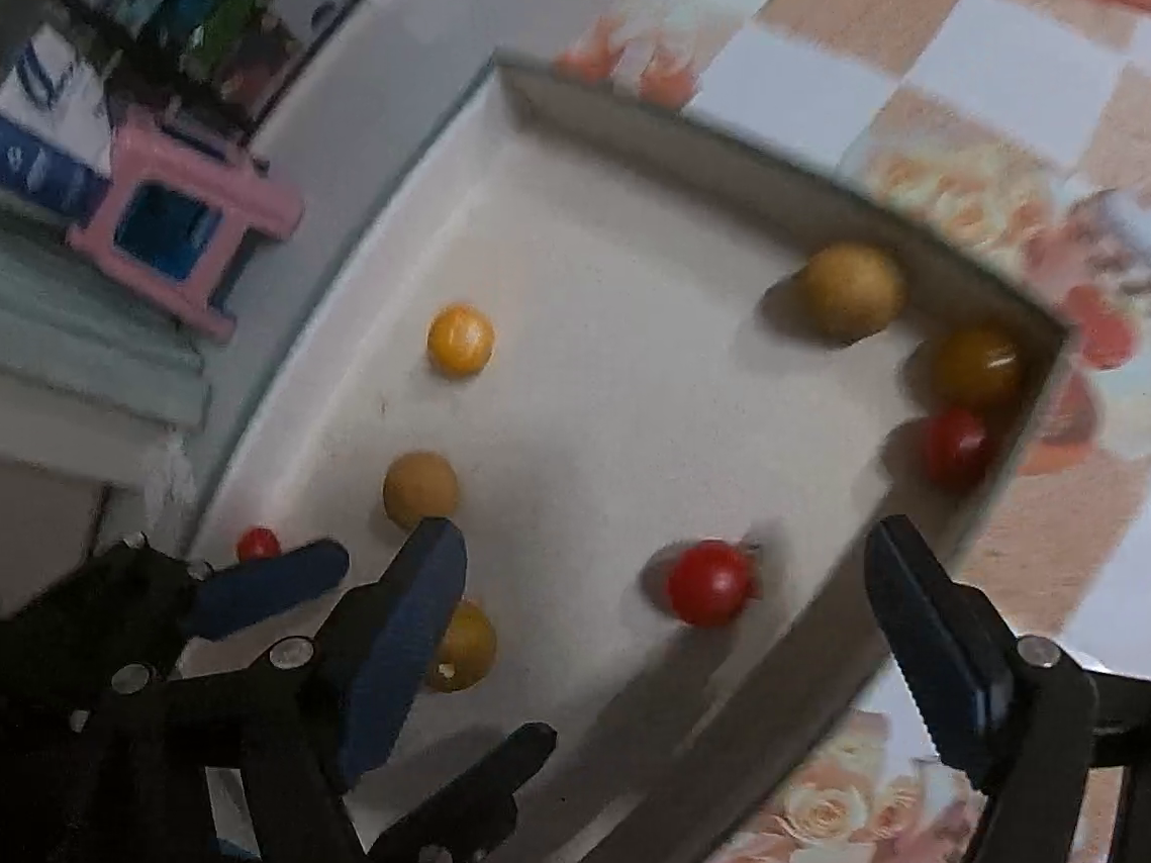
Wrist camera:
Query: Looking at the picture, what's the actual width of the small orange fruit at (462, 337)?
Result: About 2.1 centimetres.
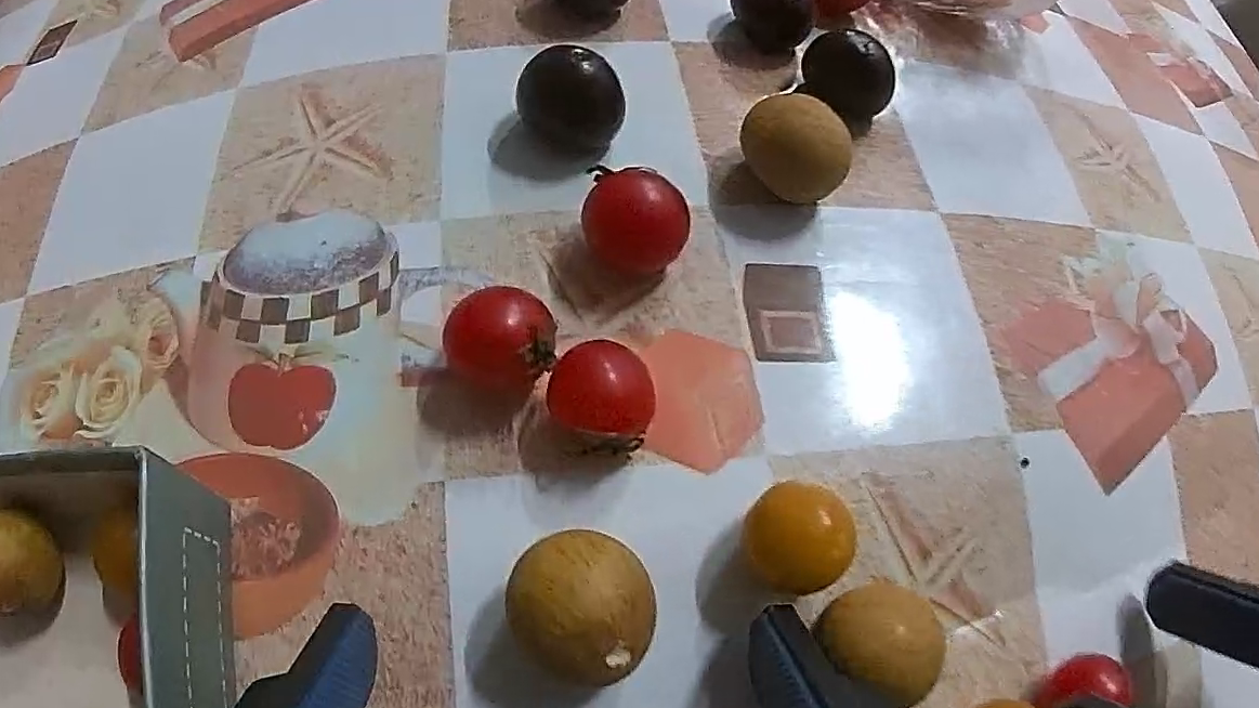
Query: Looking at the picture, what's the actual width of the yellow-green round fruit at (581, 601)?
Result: About 2.6 centimetres.
